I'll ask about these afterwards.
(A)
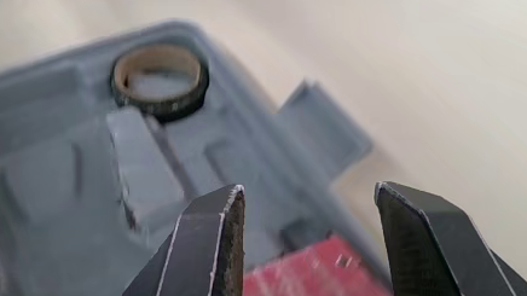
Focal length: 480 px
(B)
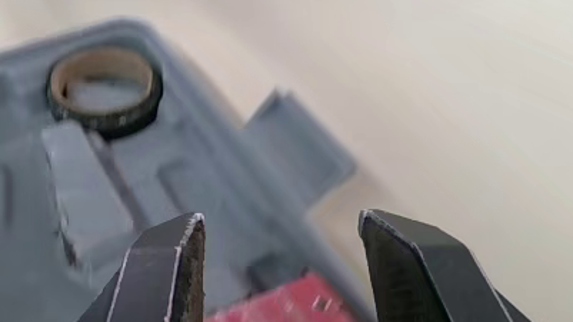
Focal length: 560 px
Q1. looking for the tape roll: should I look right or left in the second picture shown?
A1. left

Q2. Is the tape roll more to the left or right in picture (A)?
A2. left

